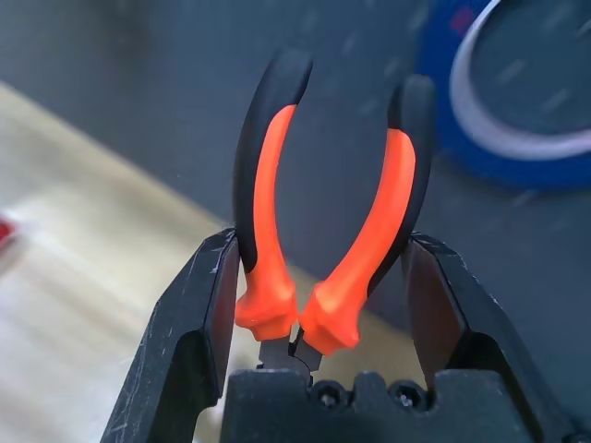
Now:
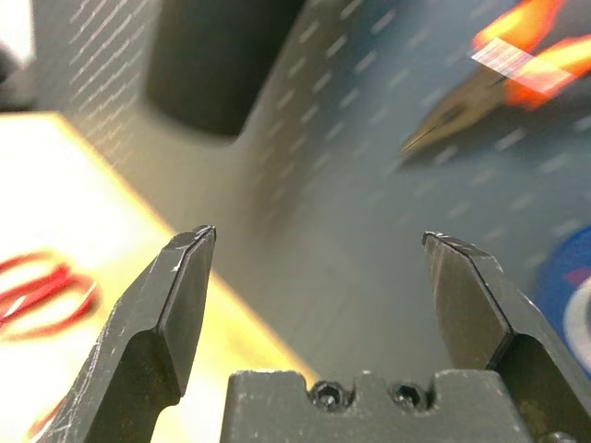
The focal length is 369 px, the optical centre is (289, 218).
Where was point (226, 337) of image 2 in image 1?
[113, 202]
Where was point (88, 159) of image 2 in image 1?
out of view
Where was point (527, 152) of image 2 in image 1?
out of view
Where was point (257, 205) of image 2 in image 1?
[101, 35]
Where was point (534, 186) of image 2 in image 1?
out of view
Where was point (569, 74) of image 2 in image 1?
out of view
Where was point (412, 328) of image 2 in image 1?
[295, 146]
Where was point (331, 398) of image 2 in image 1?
on the gripper
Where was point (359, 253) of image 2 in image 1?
[226, 70]
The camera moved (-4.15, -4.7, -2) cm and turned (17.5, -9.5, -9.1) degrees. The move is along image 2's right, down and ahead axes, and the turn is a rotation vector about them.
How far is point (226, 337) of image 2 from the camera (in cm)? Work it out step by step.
In image 1: (113, 202)
Lens distortion: small
Without the rotation = (113, 202) rotated by (-17.5, 9.5, 9.1) degrees = (176, 292)
Shift in x = 176 - 226 = -50 px
Pixels from centre = 176 - 289 = -113 px
Depth = (focal length * move right - pixels from centre * move ahead) / shift = (369 * (-4.15) - (-113) * (-2)) / (-50) = (-1531.35 - 226) / (-50) = -1757.35 / (-50) = 35.1 cm
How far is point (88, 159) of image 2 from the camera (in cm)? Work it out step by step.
In image 1: out of view, so can't triangulate
Depth by eye ~ 49.2 cm
